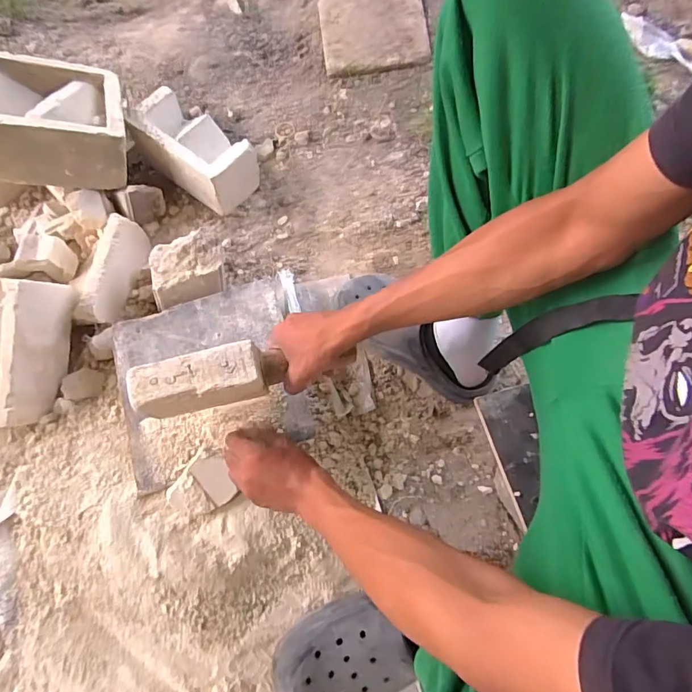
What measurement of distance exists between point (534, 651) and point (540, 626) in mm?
12

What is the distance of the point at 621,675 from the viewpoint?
0.198 meters

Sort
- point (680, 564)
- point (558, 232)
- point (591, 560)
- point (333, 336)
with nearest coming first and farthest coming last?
point (680, 564), point (591, 560), point (558, 232), point (333, 336)

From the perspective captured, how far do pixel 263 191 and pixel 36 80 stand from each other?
0.385 meters

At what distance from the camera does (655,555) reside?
279 mm

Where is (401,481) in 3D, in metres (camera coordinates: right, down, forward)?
(0.081, 0.196, 0.656)

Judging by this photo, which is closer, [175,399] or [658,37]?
[175,399]

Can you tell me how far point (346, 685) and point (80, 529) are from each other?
0.367 metres

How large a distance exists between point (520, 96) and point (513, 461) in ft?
1.264

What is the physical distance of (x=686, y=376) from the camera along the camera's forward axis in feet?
0.908

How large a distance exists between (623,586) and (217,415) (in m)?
0.481

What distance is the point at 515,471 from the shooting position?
0.533m

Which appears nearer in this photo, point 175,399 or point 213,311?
point 175,399

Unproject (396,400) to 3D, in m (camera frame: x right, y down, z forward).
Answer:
(0.076, 0.082, 0.686)

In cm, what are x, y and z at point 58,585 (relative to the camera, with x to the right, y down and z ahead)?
(-35.6, 29.6, 56.0)

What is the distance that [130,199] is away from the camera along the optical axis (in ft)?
2.397

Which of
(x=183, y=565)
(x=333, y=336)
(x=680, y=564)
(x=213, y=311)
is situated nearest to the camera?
(x=680, y=564)

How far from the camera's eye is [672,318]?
29.8 centimetres

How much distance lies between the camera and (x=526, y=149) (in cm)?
39.4

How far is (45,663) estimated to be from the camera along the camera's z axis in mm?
547

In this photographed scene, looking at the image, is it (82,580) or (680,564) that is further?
(82,580)

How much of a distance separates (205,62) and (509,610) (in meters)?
1.019

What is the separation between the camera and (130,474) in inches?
23.52
